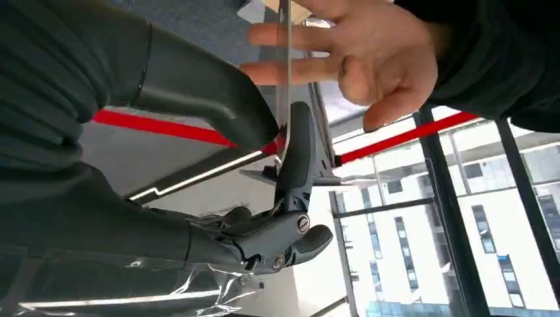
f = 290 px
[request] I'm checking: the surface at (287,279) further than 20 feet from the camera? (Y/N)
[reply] N
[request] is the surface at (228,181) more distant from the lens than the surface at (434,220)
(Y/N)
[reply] Y
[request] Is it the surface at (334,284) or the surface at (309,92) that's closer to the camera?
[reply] The surface at (309,92)
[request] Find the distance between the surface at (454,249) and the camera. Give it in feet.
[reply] 9.5 feet
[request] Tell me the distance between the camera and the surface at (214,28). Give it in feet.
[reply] 5.5 feet
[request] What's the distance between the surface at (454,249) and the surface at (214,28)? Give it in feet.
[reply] 9.8 feet
